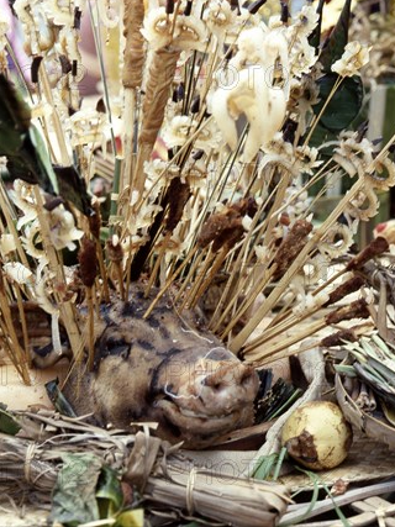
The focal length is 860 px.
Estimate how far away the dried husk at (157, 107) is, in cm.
109.1
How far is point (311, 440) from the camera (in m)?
1.164
